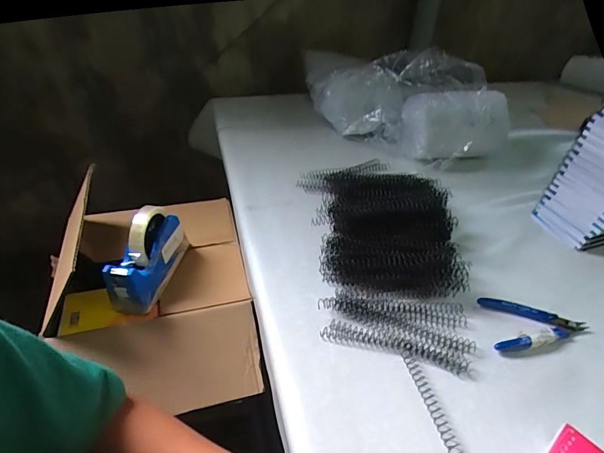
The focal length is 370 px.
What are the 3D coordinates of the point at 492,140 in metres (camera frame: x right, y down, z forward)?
(0.369, -0.168, 0.728)

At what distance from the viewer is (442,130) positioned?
0.66m

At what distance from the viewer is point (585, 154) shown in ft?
1.71

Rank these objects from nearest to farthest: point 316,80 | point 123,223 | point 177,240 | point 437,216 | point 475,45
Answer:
1. point 437,216
2. point 177,240
3. point 123,223
4. point 316,80
5. point 475,45

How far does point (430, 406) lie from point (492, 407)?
6.1 cm

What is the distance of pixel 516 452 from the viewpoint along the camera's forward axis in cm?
33.4

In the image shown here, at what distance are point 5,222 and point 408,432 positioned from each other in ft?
4.21

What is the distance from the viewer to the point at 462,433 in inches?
13.53

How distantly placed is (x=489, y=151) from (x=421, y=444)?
1.950ft

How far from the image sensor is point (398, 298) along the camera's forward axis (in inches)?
17.94

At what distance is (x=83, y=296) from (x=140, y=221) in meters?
0.16

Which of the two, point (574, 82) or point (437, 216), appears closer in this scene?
point (437, 216)

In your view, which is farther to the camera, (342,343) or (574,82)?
(574,82)

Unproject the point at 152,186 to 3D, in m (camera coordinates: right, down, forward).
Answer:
(-0.481, -0.128, 1.204)

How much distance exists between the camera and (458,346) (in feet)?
1.35

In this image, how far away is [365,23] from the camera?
979mm

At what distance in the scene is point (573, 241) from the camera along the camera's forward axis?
1.801ft

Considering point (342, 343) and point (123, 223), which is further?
point (123, 223)

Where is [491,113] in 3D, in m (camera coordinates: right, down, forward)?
(0.346, -0.206, 0.685)

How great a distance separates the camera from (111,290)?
0.55 m

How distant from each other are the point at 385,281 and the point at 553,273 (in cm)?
25.1

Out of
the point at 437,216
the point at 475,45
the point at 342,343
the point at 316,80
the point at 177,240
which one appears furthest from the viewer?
the point at 475,45

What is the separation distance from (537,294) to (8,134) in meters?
1.24
